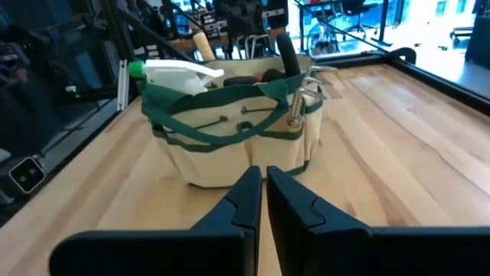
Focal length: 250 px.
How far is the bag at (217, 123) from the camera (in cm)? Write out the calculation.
True size ≈ 19.2 cm
Opposite edges: (154, 135), (322, 105)
Size in pixels = √((322 − 154)² + (135 − 105)²) = 171 px
Depth = focal length × true size ÷ size in pixels = 250 × 19.2 ÷ 171 = 28.1 cm
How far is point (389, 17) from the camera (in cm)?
403.7
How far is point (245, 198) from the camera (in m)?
0.075
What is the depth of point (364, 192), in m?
0.297
